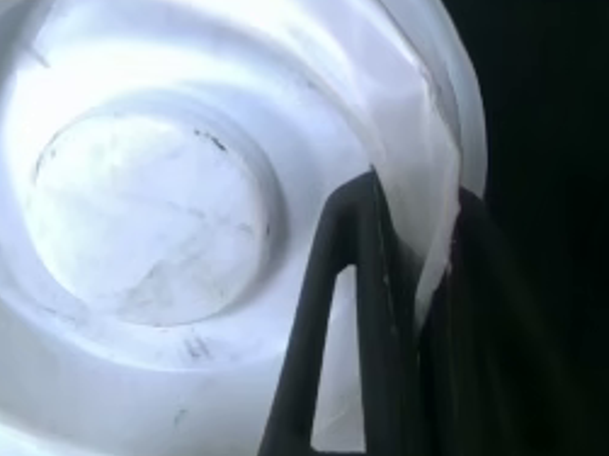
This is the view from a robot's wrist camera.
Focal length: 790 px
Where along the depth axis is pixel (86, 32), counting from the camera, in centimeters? About 12.6 cm.
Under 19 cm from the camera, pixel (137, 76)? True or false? True.
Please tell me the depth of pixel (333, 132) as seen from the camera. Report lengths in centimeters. About 12.5 cm.
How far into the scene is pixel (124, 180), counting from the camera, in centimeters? About 13.1 cm.
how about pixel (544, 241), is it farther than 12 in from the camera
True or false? False.
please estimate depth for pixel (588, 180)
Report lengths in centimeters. About 12.5 cm.
